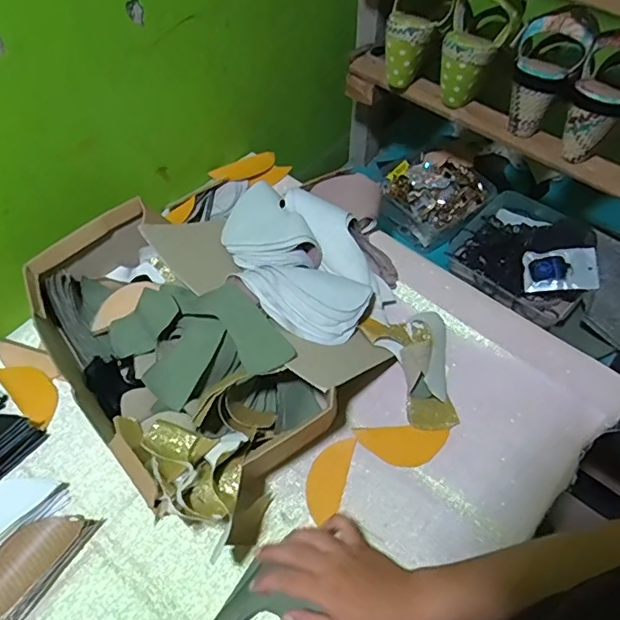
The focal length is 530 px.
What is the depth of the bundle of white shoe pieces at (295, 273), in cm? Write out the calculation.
Edge pixels: (243, 193), (354, 333)
Real size ≈ 22.3 cm
Size in the image = √((354 - 243)² + (333 - 193)²) = 179 px
Distance from the camera = focal length · real size / size in the image = 530 · 22.3 / 179 = 66.0 cm
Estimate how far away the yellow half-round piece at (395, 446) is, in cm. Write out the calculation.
Edge pixels: (354, 434), (449, 434)
Real size ≈ 10.5 cm
Size in the image = 449 - 354 = 95 px
Distance from the camera = focal length · real size / size in the image = 530 · 10.5 / 95 = 58.6 cm
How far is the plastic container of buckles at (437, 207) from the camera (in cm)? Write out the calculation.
Edge pixels: (462, 160), (390, 233)
Real size ≈ 17.5 cm
Size in the image = √((462 - 390)² + (233 - 160)²) = 103 px
Distance from the camera = focal length · real size / size in the image = 530 · 17.5 / 103 = 90.0 cm
